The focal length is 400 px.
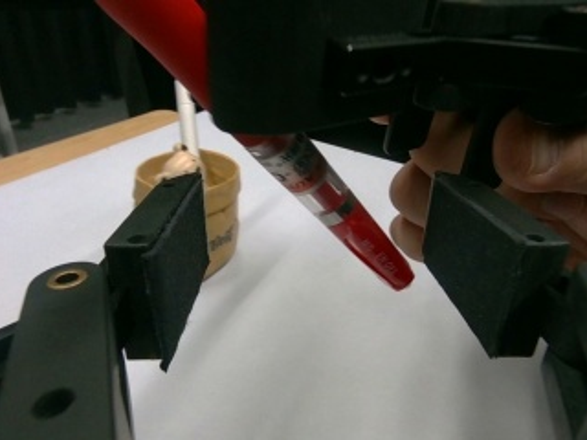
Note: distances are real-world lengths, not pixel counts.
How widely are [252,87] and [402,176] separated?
0.11 m

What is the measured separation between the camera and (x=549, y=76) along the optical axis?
75 mm

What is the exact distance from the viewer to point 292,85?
0.210 feet

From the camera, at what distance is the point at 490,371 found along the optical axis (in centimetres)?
24.9

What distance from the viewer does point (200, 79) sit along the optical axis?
68 mm

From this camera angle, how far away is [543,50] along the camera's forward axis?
0.07 metres

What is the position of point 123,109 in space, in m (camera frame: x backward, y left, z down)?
(-2.496, 1.072, -0.700)

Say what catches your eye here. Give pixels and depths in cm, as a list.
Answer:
- tan cup (217, 195): 27.2 cm

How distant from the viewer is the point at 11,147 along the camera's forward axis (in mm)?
1621

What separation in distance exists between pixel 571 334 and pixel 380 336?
0.21 metres

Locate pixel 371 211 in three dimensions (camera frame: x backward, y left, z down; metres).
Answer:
(-0.412, -0.080, -0.008)

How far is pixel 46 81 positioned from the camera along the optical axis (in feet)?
7.12

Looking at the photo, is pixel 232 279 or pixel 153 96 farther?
pixel 153 96

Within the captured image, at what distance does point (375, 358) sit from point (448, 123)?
0.17 meters

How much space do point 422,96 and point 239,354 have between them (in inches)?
8.30

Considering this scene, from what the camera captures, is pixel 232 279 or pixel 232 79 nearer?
pixel 232 79

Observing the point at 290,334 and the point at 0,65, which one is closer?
the point at 290,334

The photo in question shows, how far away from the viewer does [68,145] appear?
52.2 cm
